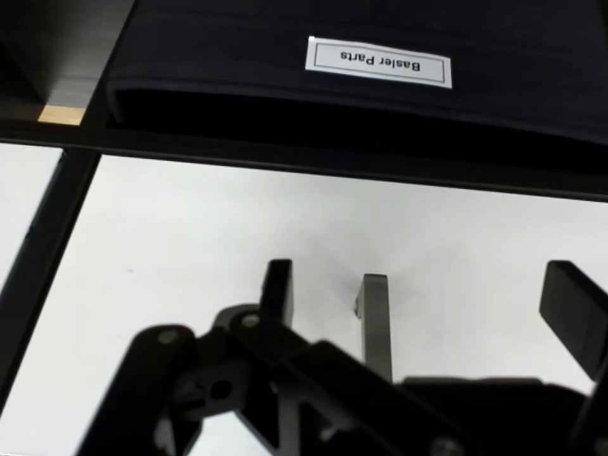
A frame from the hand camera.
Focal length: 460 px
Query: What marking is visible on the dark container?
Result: A white label, upside down, reading "Basler Parts"
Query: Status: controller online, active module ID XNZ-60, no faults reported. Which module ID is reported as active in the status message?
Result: The active module ID is XNZ-60.
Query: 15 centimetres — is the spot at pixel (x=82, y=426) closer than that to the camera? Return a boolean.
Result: False
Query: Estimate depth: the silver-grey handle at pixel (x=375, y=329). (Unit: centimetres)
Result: About 20.6 centimetres.
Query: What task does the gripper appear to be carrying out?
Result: Apparently reaching for a handle
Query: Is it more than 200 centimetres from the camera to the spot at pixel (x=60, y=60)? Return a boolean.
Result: False
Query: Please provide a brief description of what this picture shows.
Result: A black robotic gripper is positioned in front of a white panel with a grey metal handle, beside a dark container bearing a printed label.
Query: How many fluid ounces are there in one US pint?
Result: 16 US fluid ounces
